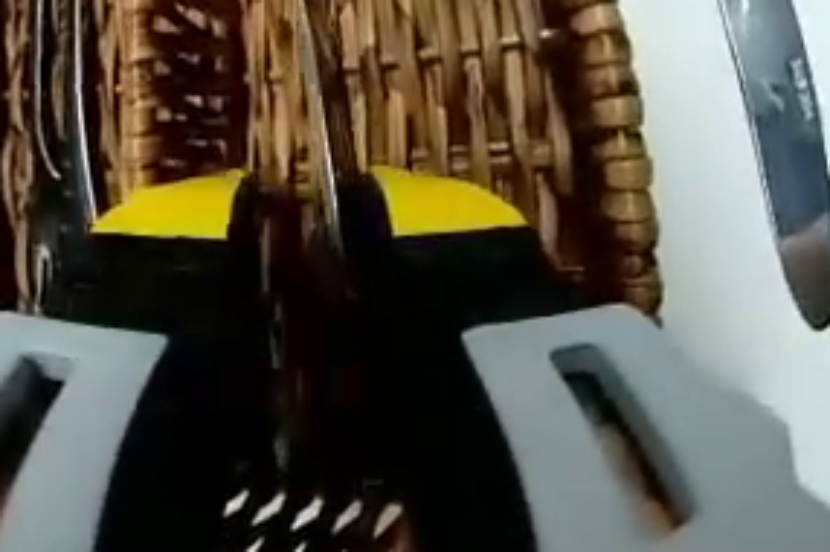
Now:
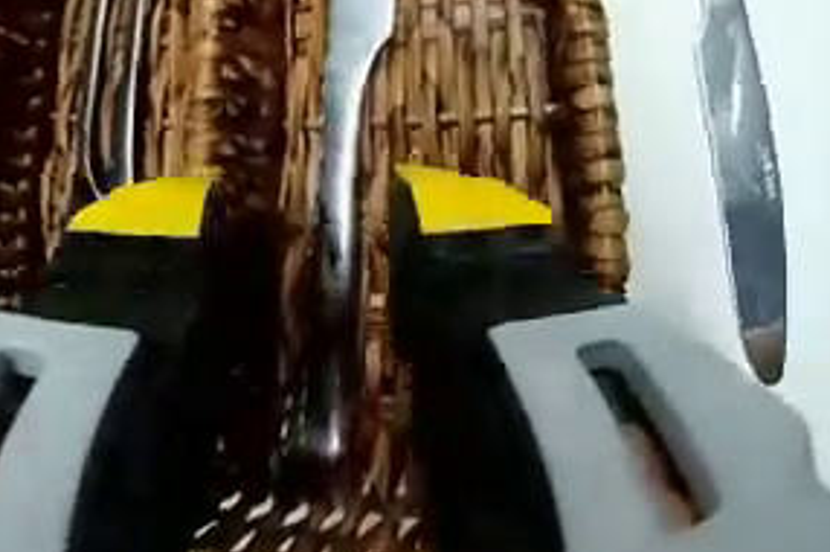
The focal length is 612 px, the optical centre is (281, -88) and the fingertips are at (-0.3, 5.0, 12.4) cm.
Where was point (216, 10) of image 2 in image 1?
out of view
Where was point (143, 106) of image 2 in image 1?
[93, 72]
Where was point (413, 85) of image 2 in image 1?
[385, 20]
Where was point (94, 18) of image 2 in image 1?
out of view
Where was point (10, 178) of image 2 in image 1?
out of view
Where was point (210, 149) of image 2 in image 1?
[148, 117]
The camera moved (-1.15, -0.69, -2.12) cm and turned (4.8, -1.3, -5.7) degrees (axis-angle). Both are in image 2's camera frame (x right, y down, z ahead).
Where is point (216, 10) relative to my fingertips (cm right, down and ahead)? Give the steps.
In image 1: out of view, so can't triangulate
Estimated depth ≈ 14.9 cm
Right of the camera = (x - centre x) * depth / focal length = (216 - 281) * 14.9 / 612 = -1.6 cm
Down from the camera = (y - centre y) * depth / focal length = (10 - (-88)) * 14.9 / 612 = 2.4 cm
Offset = (right, down, depth) - fingertips = (-1.6, 2.4, 14.9) - (-0.3, 5.0, 12.4) = (-1.3, -2.6, 2.5) cm
If I closed now, would that point be between the fingertips? no
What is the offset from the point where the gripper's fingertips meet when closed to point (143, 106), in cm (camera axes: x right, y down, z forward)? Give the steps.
In image 1: (93, 72)
Lens distortion: too large to triangulate
Estimated depth ≈ 18.5 cm
Right of the camera ≈ -4.4 cm
Down from the camera ≈ 6.2 cm
Offset = (right, down, depth) - fingertips = (-4.4, 6.2, 18.5) - (-0.3, 5.0, 12.4) = (-4.1, 1.2, 6.1) cm
If I closed now, would that point be between the fingertips? no
